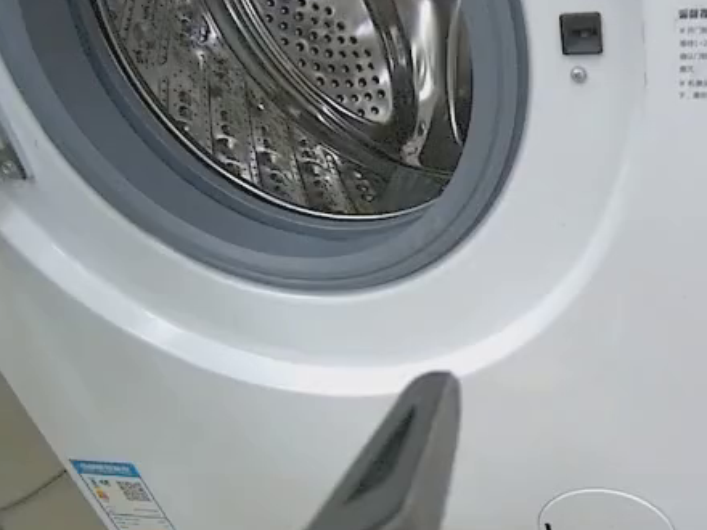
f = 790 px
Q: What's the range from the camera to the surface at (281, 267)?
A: 603mm
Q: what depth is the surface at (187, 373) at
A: 673mm
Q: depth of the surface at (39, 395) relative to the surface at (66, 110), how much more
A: 155mm
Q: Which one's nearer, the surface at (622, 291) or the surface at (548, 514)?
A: the surface at (622, 291)
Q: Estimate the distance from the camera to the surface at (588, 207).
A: 474mm
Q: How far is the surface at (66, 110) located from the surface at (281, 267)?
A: 166mm
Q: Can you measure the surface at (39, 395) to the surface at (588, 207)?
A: 511mm
